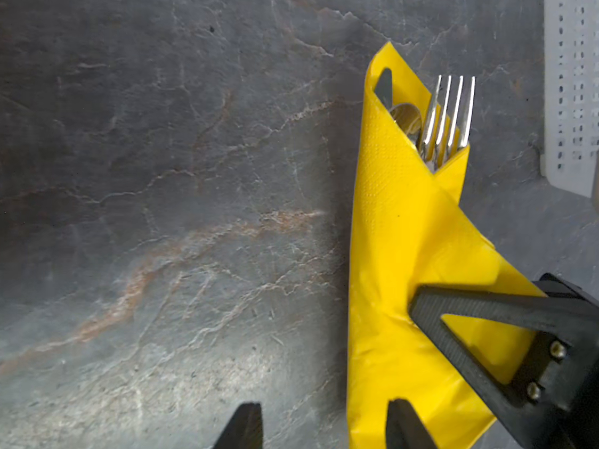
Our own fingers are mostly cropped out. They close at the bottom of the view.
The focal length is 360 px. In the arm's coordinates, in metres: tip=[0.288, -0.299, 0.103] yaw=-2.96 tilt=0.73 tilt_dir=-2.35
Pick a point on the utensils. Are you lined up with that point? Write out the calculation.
Utensils: at (445, 127)
Going straight down, the gripper lands at: (201, 326)
Gap right in the picture ~ 0.118 m
Gap up in the picture ~ 0.088 m
Picture right, in the arm's axes = (cos(yaw), sin(yaw)) = (cos(-2.96), sin(-2.96)) = (-0.984, -0.181)
Picture up, in the arm's axes = (-sin(yaw), cos(yaw)) = (0.181, -0.984)
Move = gap right * picture right + gap up * picture up = 0.118 * (-0.984, -0.181) + 0.088 * (0.181, -0.984) = (-0.100, -0.108) m
Target = tip + move = (0.288, -0.299) + (-0.100, -0.108) = (0.188, -0.407) m
Distance to move = sqrt((-0.100)**2 + (-0.108)**2) = 0.147 m
Lined up (within 0.02 m)? 0.147 >= 0.02, so no
